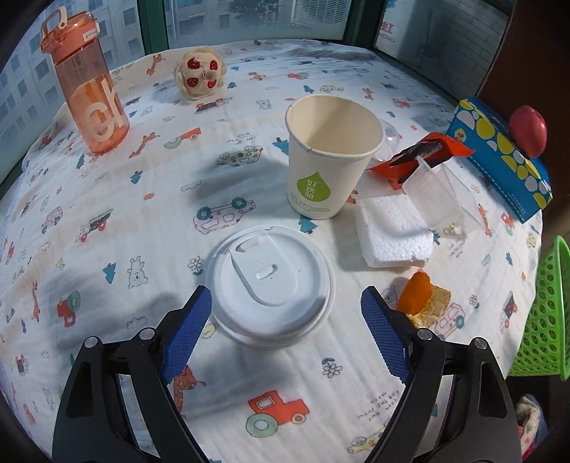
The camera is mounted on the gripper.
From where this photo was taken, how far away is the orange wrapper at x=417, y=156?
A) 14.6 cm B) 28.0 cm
A)
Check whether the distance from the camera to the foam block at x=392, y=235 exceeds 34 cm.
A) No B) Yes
A)
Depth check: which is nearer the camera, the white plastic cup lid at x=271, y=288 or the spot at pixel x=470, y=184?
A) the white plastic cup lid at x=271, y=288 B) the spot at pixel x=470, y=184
A)
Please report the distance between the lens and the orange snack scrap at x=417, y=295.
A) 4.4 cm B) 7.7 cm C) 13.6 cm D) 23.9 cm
C)
